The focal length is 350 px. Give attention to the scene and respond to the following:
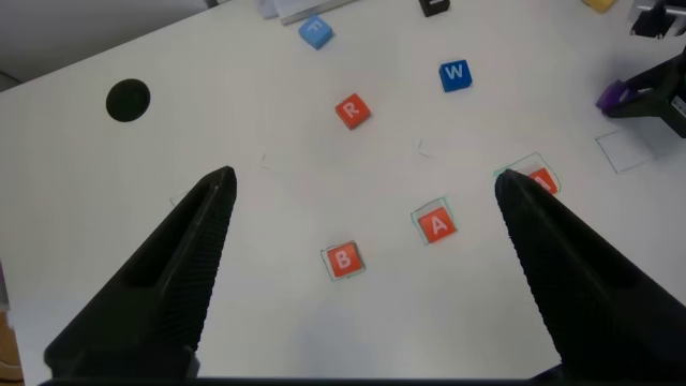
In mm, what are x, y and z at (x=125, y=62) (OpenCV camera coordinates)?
(-276, -169, 449)

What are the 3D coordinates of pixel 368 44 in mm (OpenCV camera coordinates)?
(39, -184, 431)

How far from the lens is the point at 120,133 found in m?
0.432

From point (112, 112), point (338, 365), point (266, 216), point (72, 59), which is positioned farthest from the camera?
point (72, 59)

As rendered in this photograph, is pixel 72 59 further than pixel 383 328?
Yes

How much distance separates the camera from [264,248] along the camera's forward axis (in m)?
0.394

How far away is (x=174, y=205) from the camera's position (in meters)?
0.411

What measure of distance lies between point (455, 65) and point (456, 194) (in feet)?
0.494

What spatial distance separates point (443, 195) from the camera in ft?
1.286

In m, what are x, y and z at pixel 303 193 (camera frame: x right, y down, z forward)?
(-0.038, 0.002, 0.402)

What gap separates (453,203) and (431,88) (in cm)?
14.1

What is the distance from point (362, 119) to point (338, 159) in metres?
0.054

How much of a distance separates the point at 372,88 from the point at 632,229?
32.8 cm

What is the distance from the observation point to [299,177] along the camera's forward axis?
0.406 m

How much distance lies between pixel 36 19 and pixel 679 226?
0.782m

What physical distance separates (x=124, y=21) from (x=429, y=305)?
1.700 feet

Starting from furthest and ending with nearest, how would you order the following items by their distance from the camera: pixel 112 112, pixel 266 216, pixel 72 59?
pixel 72 59 > pixel 112 112 > pixel 266 216

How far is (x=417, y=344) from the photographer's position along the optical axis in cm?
36.4

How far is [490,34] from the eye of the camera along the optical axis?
16.70 inches

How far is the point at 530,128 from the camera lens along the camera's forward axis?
0.400m

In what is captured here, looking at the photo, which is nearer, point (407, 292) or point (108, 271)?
point (407, 292)

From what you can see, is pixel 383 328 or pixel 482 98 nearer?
pixel 383 328

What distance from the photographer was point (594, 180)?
1.263ft
